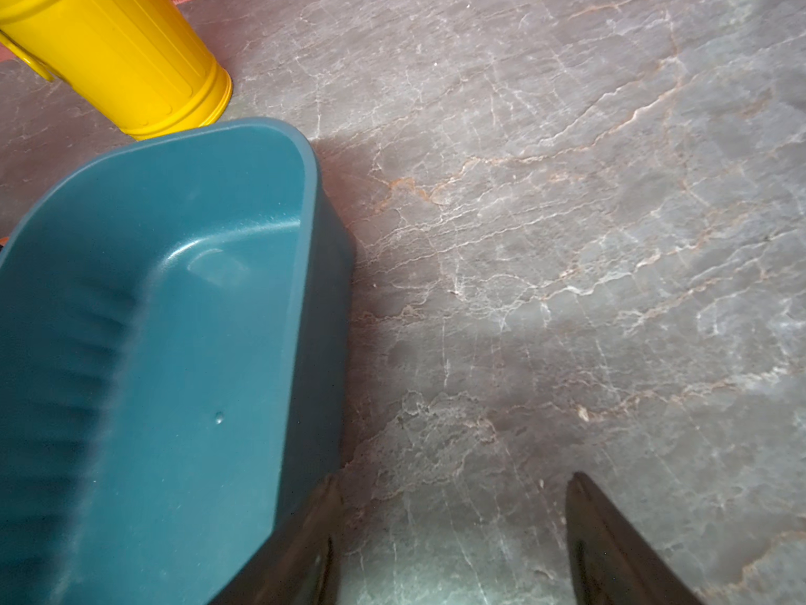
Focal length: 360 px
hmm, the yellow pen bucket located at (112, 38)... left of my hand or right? Left, as far as I can tell.
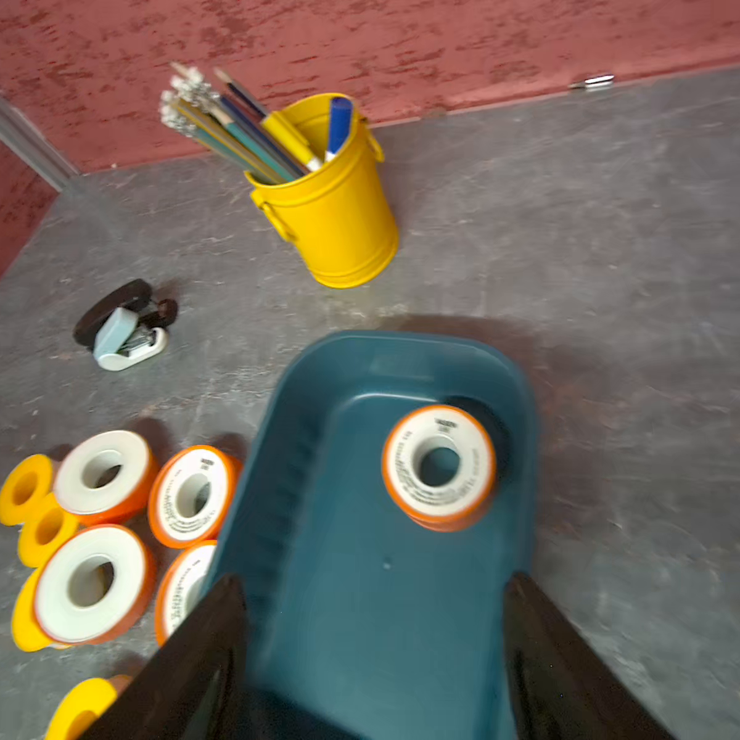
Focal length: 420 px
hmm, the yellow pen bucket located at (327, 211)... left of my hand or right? Left, as far as I can tell.
